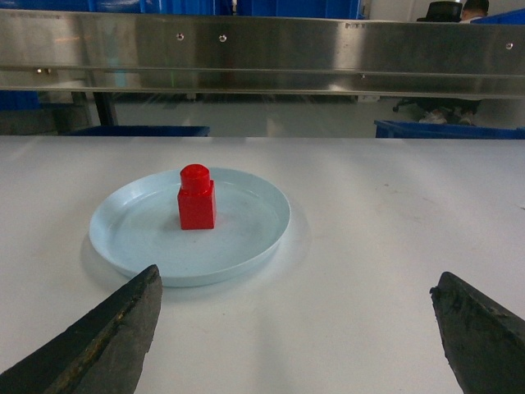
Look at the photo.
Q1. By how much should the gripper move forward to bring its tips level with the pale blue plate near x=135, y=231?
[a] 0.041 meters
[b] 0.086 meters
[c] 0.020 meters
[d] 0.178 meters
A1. d

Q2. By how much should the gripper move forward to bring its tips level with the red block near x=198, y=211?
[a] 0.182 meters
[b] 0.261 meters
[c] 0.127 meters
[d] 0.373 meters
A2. a

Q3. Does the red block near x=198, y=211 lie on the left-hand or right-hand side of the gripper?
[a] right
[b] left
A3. b

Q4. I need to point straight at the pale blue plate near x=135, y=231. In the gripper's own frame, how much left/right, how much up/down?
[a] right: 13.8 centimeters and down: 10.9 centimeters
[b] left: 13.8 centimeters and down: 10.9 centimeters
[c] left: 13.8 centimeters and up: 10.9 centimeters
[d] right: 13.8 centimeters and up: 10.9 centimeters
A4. b

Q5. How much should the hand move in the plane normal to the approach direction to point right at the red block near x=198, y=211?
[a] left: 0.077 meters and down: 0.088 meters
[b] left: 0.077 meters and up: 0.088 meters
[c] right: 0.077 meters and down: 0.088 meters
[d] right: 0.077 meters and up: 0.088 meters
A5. a

